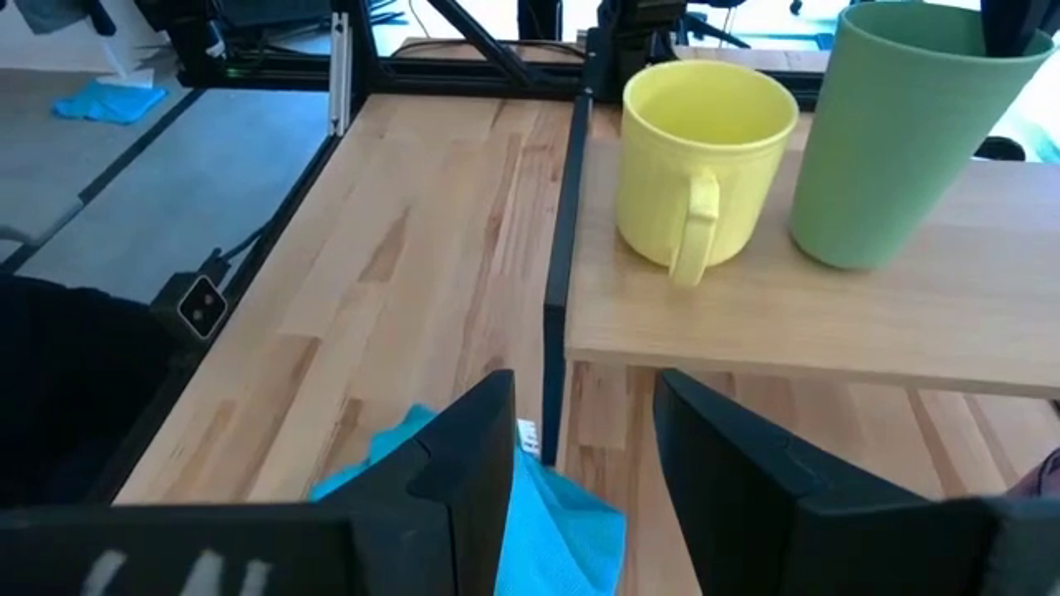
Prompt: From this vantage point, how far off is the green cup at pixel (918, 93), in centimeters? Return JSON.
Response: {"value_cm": 23.1}

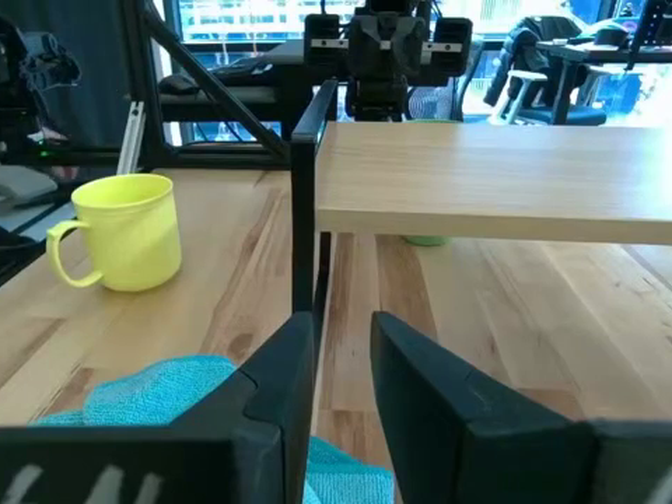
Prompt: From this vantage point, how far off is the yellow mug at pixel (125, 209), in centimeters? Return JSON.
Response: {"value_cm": 36.9}

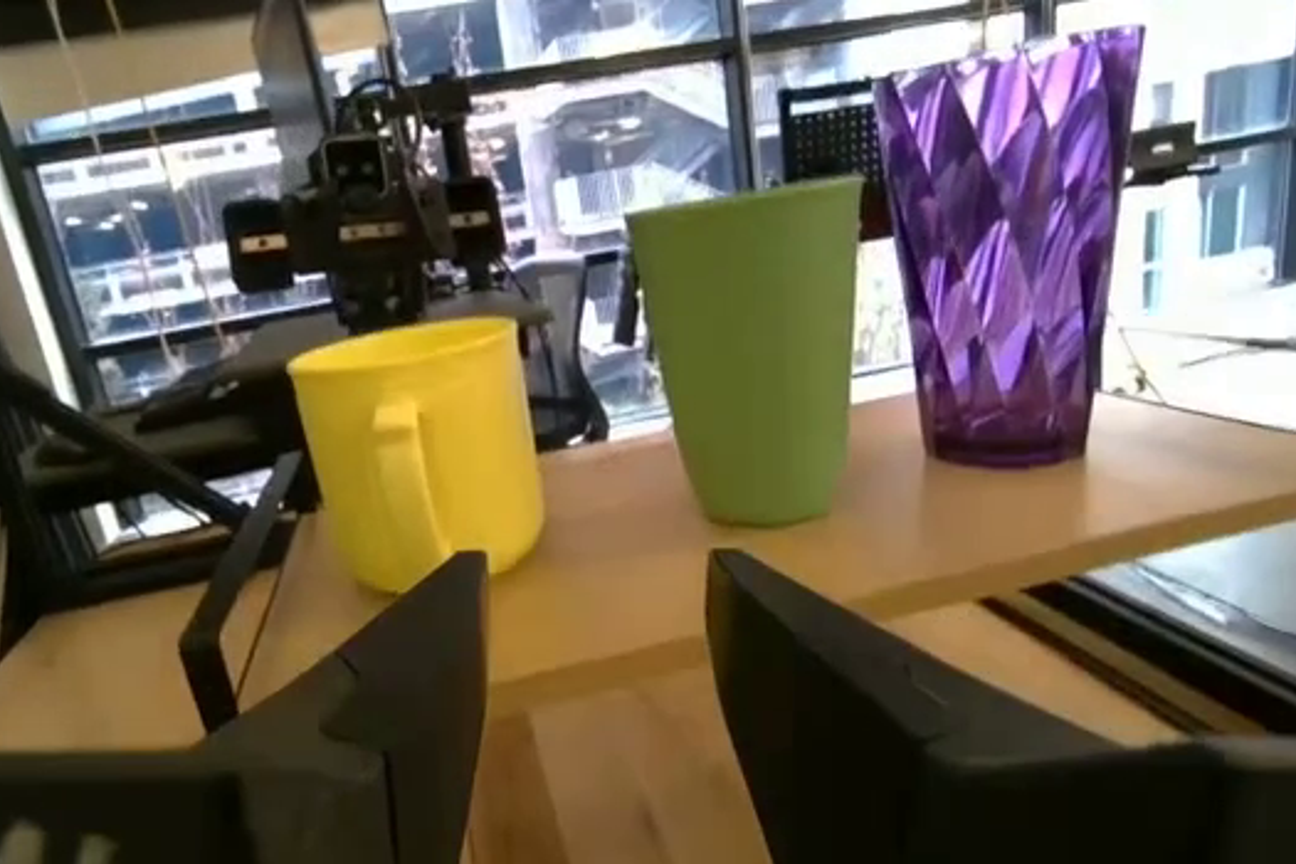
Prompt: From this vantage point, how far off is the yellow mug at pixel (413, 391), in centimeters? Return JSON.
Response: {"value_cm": 26.3}

